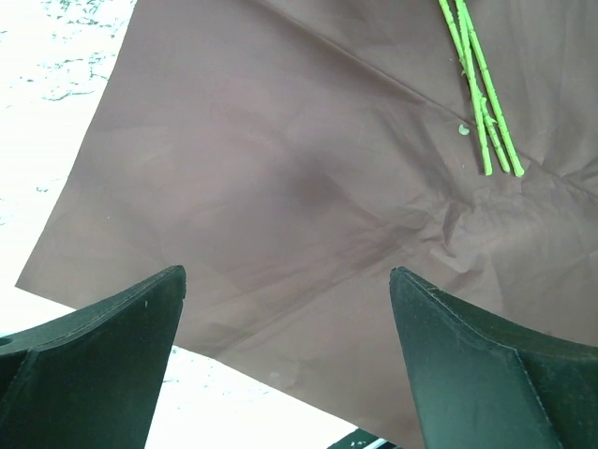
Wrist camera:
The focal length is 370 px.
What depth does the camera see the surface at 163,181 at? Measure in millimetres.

289

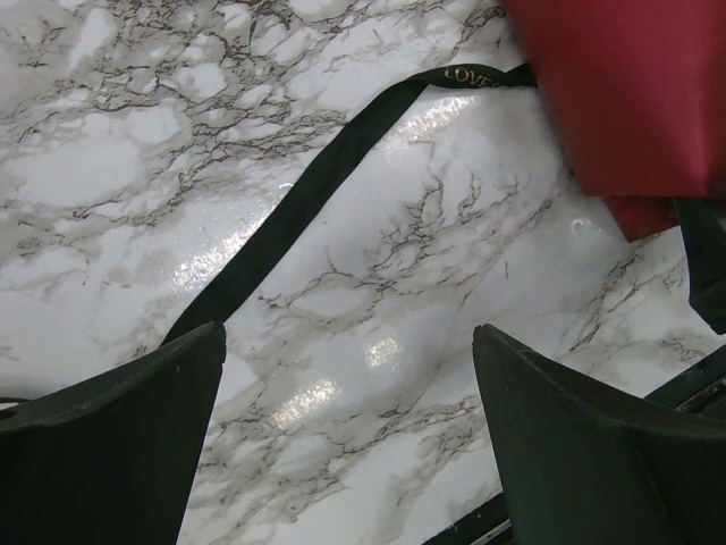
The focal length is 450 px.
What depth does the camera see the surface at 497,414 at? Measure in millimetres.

125

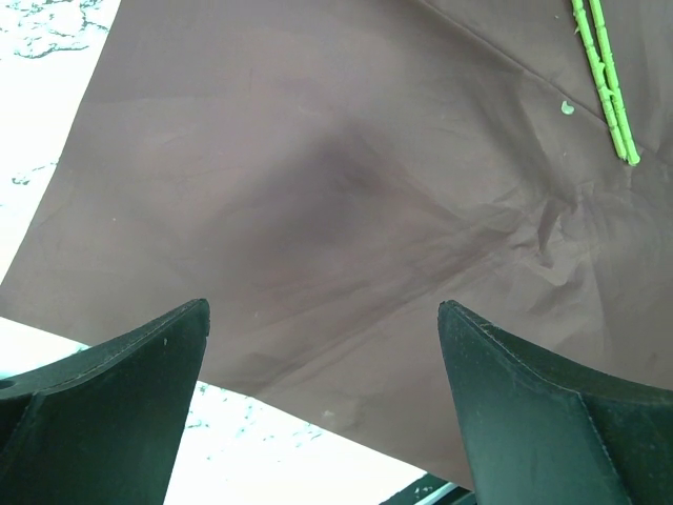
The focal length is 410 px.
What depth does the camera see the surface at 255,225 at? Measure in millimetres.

261

